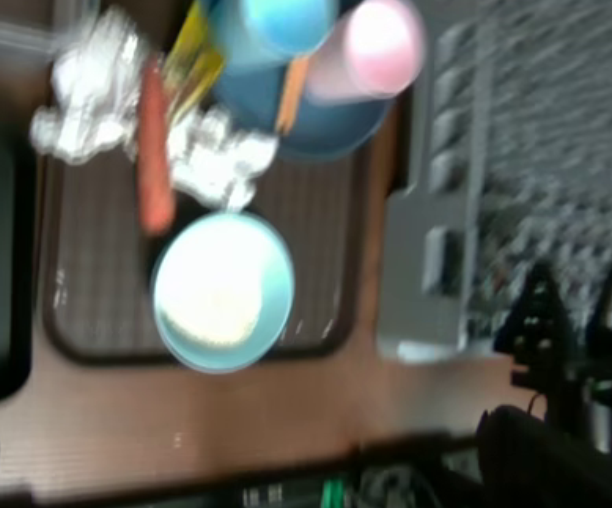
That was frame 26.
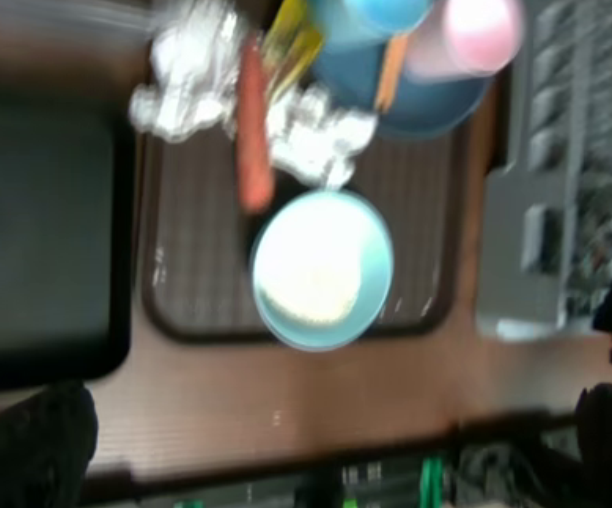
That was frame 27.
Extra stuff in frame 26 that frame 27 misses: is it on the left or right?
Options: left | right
right

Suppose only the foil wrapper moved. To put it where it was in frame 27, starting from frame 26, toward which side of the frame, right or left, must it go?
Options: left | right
right

